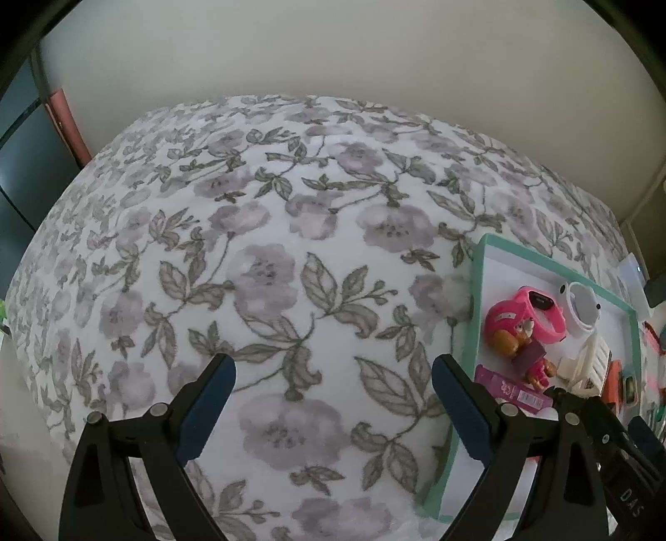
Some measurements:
The point at x=501, y=146 — depth? In cm, please. Number only. 32.5
The point at x=505, y=168 — depth? In cm, please. Number only. 29.3
The point at x=412, y=323 — depth? In cm, please. Number only. 19.2
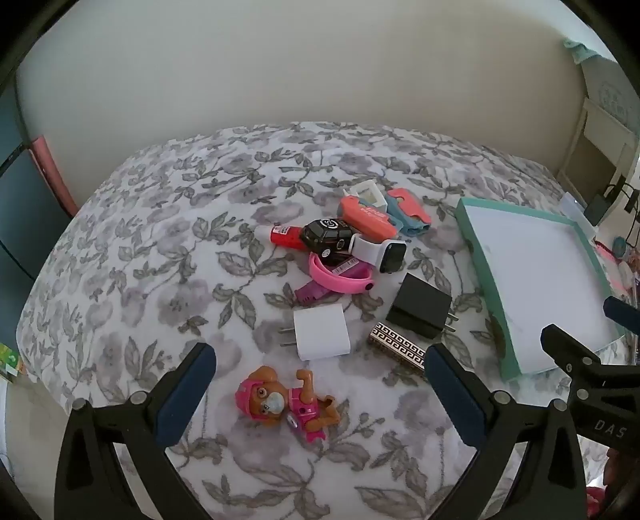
The point at x=357, y=193 — depth? In cm, please. Number only. 29.7
The point at x=204, y=451 — depth? In cm, please. Number only. 15.7
The point at x=299, y=434 — depth? In cm, please. Number only. 16.9
